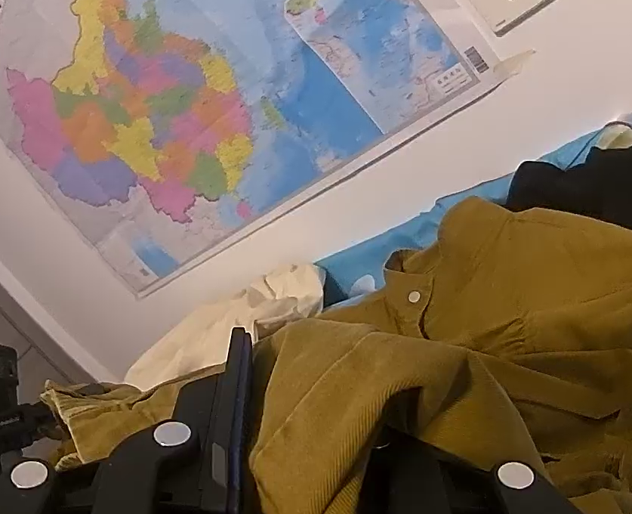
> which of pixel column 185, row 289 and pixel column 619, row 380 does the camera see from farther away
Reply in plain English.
That would be pixel column 185, row 289.
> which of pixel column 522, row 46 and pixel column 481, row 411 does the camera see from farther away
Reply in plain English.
That would be pixel column 522, row 46.
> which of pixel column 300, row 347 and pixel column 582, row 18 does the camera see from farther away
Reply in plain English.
That would be pixel column 582, row 18.
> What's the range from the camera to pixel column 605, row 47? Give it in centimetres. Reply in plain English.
Roughly 35.2 centimeters.
